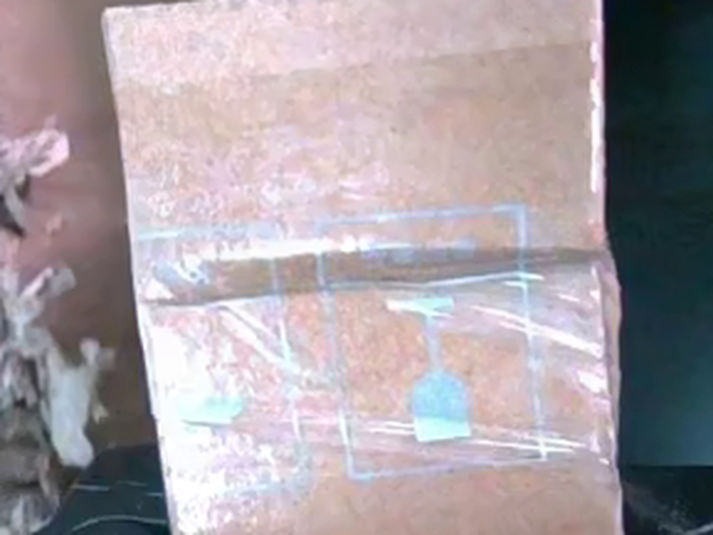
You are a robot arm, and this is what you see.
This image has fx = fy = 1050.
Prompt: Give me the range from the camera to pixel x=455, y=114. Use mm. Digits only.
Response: 119

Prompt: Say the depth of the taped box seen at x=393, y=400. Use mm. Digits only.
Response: 121

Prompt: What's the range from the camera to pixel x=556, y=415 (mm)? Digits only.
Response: 122

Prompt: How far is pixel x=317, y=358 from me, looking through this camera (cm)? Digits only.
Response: 12

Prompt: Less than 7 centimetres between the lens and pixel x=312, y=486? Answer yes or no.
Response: No.

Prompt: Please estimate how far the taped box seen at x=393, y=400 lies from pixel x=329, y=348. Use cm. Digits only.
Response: 1

